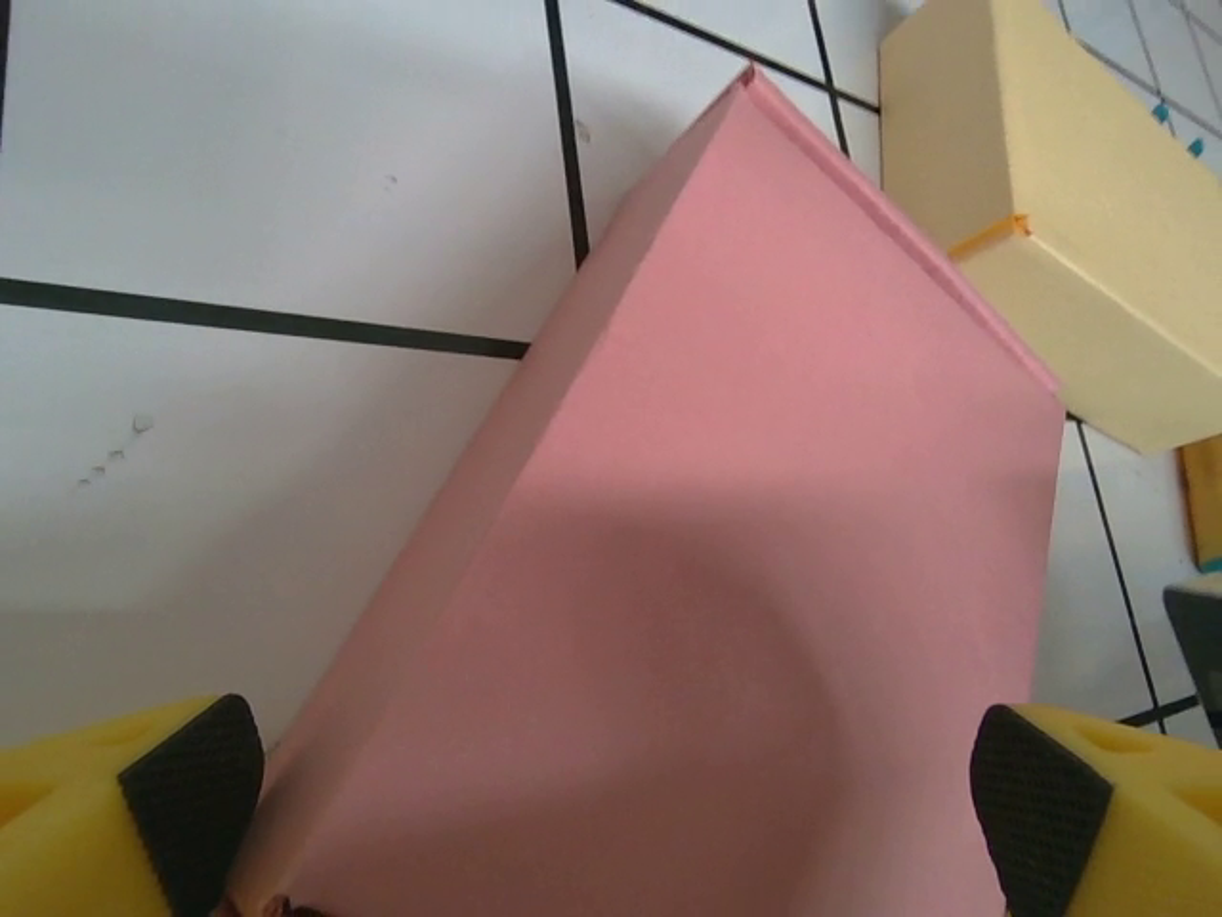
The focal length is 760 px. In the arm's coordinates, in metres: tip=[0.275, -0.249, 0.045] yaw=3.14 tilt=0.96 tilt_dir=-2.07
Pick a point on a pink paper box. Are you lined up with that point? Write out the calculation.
Pink paper box: at (676, 663)
Going straight down, the gripper lands at: (618, 738)
Error right in the image ≈ 0.009 m
Error up in the image ≈ 0.009 m
Image right, in the arm's axes = (cos(yaw), sin(yaw)) = (cos(3.14), sin(3.14)) = (-1.000, 0.002)
Image up, in the arm's axes = (-sin(yaw), cos(yaw)) = (-0.002, -1.000)
Move = error right * image right + error up * image up = 0.009 * (-1.000, 0.002) + 0.009 * (-0.002, -1.000) = (-0.009, -0.009) m
Goal = tip + move = (0.275, -0.249) + (-0.009, -0.009) = (0.266, -0.258) m
Length of the move = sqrt((-0.009)^2 + (-0.009)^2) = 0.013 m
Lined up (within 0.02 m)? 0.013 < 0.02, so yes
